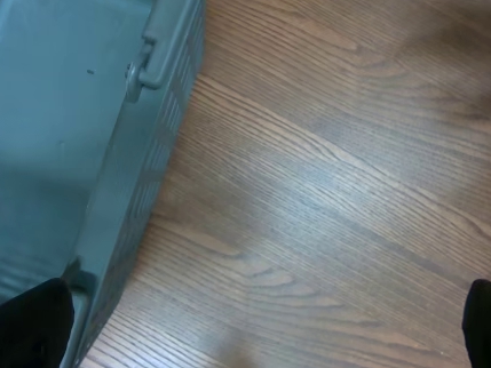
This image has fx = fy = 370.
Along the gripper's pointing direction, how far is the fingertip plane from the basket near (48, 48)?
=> The along-axis distance from the fingertips to the basket works out to 35.8 centimeters.
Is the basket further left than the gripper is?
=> Yes.
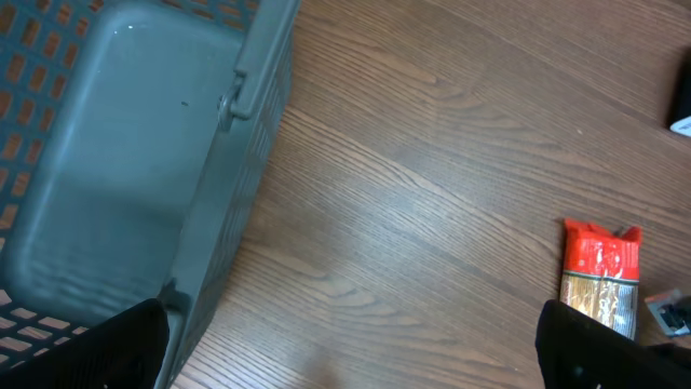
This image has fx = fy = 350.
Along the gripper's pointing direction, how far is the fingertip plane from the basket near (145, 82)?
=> The along-axis distance from the fingertips to the basket works out to 35.8 centimeters.
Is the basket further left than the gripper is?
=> Yes.
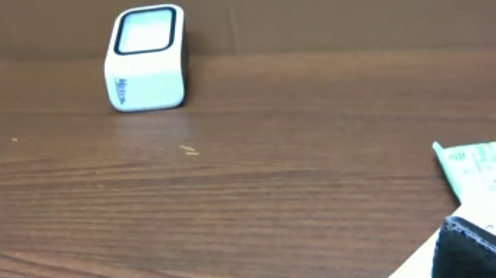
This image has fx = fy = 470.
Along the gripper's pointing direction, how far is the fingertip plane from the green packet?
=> The along-axis distance from the fingertips to the green packet works out to 22.3 centimeters.
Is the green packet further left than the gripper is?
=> No.
